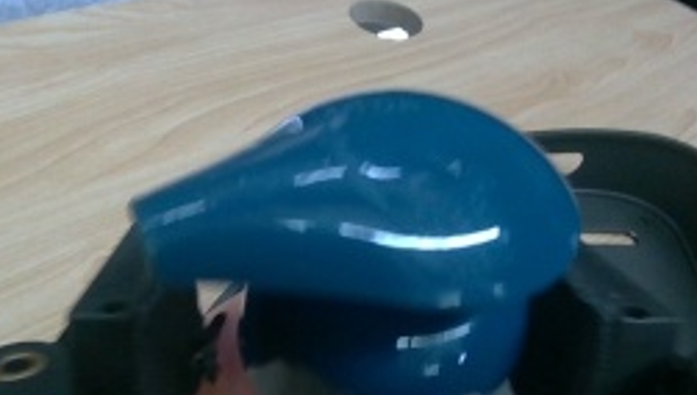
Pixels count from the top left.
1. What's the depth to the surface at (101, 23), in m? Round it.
0.35 meters
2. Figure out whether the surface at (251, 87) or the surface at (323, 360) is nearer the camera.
the surface at (323, 360)
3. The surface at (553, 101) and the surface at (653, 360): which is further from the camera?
the surface at (553, 101)
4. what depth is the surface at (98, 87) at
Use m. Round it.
0.31 meters
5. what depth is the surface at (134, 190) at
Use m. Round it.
0.26 meters
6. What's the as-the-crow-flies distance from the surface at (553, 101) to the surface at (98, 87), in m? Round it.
0.26 meters
